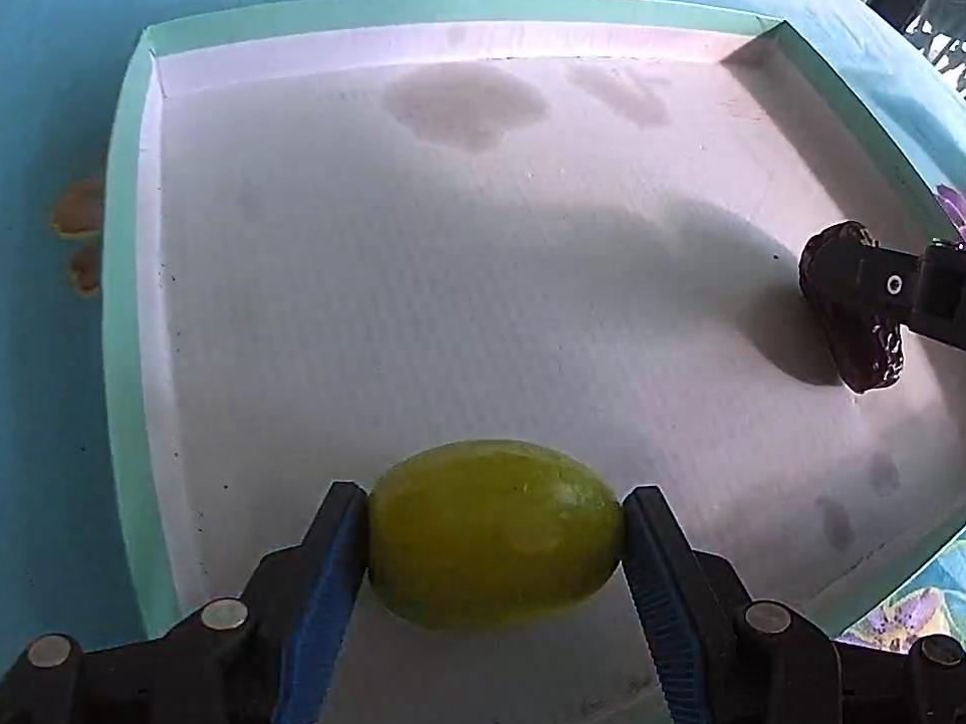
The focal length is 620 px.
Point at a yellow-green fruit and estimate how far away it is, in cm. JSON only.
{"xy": [485, 531], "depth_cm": 10.2}
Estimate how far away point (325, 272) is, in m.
0.17
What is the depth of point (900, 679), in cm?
6.2
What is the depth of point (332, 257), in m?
0.17
